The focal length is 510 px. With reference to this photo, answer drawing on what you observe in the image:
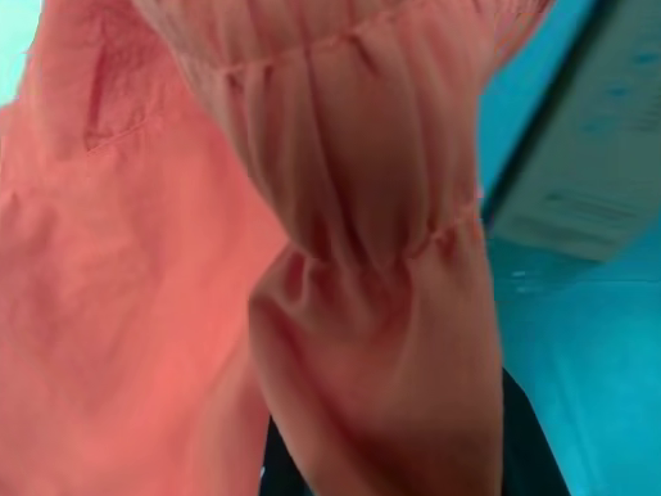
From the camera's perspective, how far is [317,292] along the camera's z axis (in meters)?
0.061

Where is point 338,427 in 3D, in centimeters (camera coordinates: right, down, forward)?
(0.1, 2.2, 6.4)

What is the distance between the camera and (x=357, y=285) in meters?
0.060

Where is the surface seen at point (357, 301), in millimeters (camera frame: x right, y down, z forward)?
(3, 6, 60)

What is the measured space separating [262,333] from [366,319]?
0.012m

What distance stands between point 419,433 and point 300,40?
4.7cm

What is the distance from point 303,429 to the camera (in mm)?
63

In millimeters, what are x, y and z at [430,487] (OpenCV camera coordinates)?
(12, 29, 61)

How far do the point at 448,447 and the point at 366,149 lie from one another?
0.036 meters

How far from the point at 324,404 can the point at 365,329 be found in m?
0.011

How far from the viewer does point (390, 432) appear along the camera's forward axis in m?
0.061

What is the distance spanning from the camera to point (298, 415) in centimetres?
6.3

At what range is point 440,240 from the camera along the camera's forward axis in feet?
0.202

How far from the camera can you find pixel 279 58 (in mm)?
59

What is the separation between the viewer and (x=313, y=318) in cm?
6.1

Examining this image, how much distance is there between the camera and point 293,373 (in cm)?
6.2
